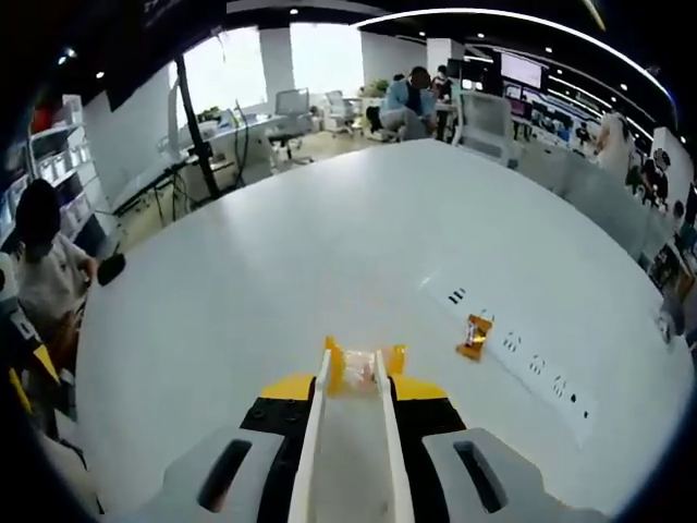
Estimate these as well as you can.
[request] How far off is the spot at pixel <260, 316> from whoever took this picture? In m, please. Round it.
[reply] roughly 0.23m
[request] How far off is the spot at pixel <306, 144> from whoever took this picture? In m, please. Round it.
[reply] roughly 3.39m
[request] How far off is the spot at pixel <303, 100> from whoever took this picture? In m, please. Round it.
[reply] roughly 2.04m
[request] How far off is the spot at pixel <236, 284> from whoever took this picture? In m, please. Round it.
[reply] roughly 0.27m
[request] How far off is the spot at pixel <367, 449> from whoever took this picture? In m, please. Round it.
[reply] roughly 0.14m
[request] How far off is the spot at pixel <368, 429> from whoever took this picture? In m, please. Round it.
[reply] roughly 0.15m
